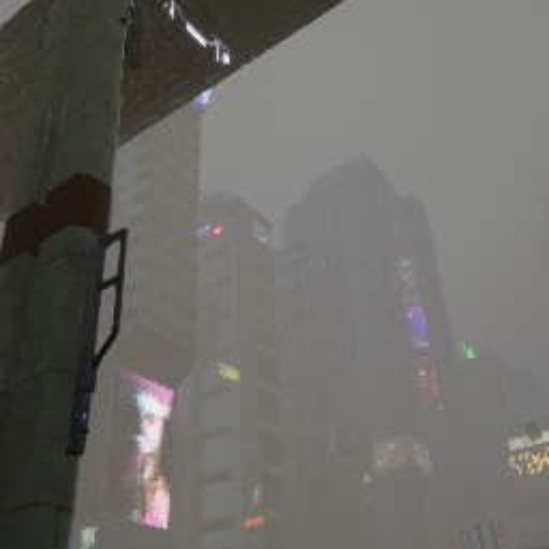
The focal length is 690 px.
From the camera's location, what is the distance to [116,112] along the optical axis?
1268 centimetres

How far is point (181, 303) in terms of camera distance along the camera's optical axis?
73738 millimetres

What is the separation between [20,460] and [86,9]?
9.65m

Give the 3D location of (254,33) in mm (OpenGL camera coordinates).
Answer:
(-725, 7341, -21066)

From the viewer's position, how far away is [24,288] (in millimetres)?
10961

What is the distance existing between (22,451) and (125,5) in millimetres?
9274

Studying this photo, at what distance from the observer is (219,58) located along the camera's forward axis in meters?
21.1

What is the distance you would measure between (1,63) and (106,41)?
33.7ft

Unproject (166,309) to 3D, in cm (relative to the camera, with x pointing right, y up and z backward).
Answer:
(-1165, -372, -7115)

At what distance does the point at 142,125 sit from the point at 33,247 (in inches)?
526

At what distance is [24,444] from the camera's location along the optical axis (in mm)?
9028

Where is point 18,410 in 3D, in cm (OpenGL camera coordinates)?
(-363, -191, -938)

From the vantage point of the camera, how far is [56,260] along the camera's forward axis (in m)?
10.5

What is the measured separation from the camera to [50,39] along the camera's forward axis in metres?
14.8

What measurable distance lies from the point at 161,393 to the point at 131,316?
417 inches

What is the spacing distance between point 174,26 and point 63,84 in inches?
252

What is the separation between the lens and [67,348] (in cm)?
960

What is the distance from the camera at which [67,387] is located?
929 cm
